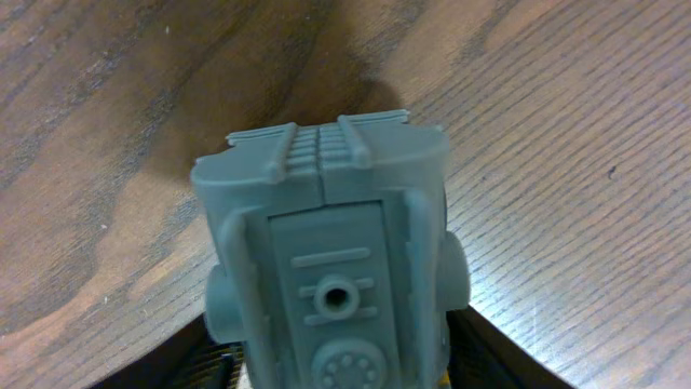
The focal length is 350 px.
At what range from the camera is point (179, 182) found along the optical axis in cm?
11.8

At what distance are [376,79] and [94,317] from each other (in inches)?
5.37

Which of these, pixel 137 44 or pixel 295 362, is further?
pixel 137 44

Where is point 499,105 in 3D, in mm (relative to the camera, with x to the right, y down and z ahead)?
(53, -29, 117)

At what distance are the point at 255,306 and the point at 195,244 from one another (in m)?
0.07

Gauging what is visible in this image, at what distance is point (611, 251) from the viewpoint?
0.14 metres

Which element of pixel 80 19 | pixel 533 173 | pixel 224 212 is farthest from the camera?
pixel 533 173

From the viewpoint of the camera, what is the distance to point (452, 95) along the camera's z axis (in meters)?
0.12

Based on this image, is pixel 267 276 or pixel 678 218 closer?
pixel 267 276

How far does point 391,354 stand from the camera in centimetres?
6.8

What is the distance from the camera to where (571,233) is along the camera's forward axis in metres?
0.14

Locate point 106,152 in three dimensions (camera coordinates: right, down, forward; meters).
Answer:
(-0.077, -0.013, 0.113)

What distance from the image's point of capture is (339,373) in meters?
0.07

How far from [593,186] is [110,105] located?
0.17 m

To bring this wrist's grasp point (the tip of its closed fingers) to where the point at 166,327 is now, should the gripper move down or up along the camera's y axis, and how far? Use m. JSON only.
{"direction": "down", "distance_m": 0.018}

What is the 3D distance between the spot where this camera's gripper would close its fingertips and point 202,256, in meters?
0.06

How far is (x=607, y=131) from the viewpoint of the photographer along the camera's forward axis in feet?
0.41

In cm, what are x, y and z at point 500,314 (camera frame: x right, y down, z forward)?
(6.7, 5.1, 14.7)

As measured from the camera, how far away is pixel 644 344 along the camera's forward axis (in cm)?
15.9

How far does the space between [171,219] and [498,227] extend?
12.0 centimetres

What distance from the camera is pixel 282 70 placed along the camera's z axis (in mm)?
109

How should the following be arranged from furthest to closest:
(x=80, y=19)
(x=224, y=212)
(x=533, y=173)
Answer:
(x=533, y=173) > (x=80, y=19) > (x=224, y=212)

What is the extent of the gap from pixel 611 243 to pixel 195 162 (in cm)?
16.1

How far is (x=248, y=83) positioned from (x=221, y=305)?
7.1 cm

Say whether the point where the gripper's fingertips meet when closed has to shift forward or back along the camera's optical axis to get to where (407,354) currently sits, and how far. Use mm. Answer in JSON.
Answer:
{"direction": "back", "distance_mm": 25}

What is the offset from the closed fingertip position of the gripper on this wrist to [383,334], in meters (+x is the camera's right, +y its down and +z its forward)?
(0.008, -0.008, -0.028)

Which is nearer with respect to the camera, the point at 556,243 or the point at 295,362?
the point at 295,362
